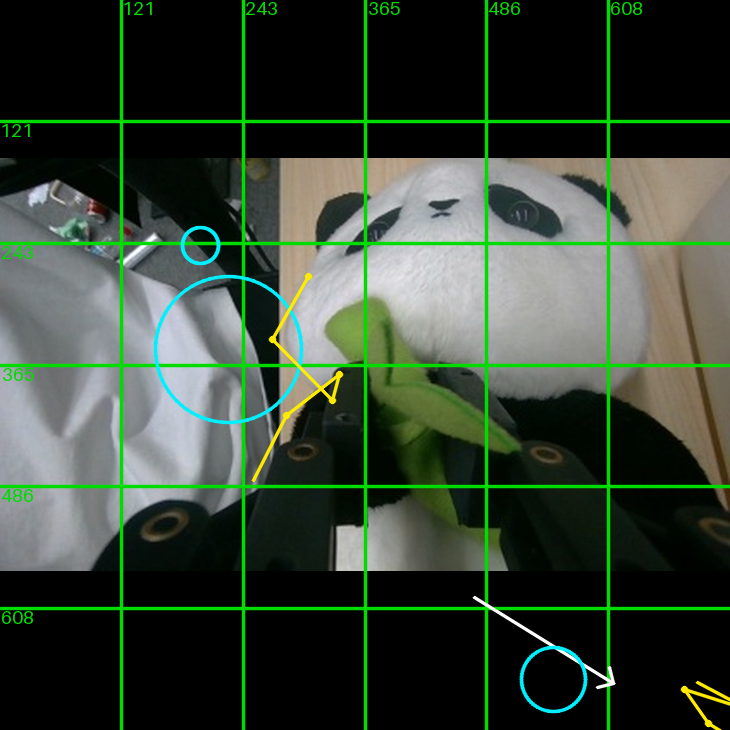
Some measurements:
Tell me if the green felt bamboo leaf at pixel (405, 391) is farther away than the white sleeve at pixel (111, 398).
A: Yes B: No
B
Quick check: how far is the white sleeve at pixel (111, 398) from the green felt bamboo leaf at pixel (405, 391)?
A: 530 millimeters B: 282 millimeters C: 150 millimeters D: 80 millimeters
B
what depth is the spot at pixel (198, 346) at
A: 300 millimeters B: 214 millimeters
A
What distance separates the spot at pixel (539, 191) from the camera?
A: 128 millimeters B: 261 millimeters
A
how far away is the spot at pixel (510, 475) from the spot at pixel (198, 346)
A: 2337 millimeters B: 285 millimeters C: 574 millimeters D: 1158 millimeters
B
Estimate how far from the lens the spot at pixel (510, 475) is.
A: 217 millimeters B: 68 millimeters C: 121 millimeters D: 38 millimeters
B
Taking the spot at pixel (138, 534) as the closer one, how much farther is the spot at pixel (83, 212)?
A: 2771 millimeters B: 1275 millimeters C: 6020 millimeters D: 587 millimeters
B
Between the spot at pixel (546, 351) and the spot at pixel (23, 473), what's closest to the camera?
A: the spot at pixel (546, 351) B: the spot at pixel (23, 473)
A
